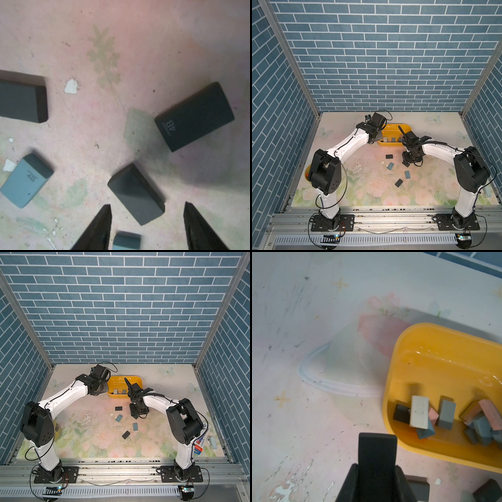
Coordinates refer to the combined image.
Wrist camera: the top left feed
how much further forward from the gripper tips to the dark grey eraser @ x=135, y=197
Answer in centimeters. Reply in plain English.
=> Moving straight along its axis, the tool tip reaches the level of the dark grey eraser @ x=135, y=197 after 1.3 centimeters.
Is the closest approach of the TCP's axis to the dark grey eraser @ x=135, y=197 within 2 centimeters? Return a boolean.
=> true
